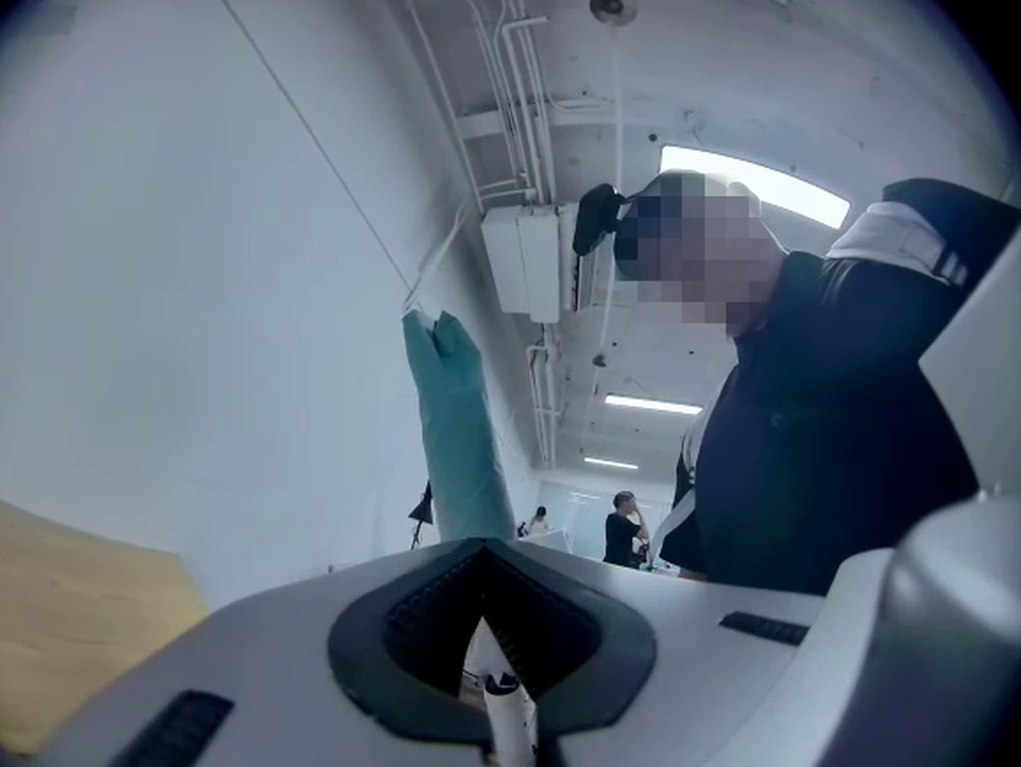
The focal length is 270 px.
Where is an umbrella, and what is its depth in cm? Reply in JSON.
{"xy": [456, 439], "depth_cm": 21.7}
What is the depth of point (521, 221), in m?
1.502
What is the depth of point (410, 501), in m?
1.620
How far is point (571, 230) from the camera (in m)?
1.502
